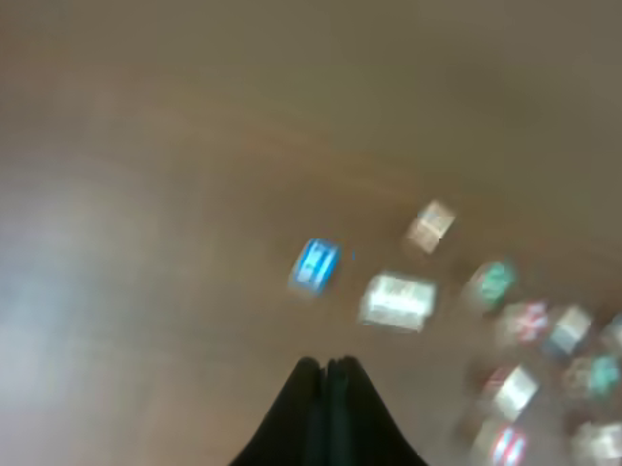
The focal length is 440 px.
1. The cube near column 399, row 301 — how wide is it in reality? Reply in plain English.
About 67 mm across.
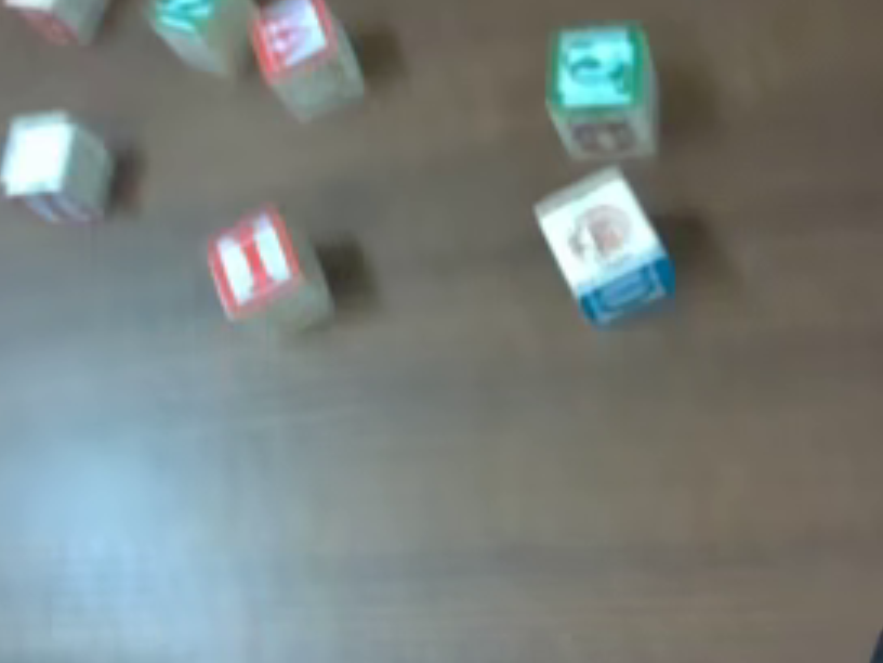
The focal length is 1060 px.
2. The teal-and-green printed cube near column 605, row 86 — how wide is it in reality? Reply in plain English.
About 33 mm across.
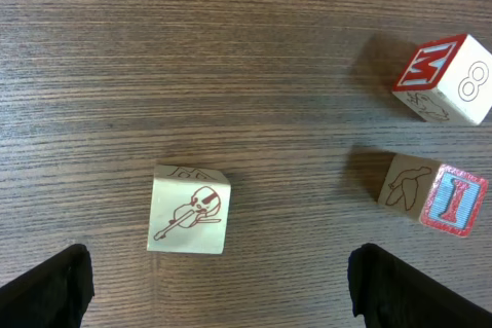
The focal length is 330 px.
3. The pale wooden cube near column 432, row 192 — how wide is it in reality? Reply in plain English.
About 28 mm across.
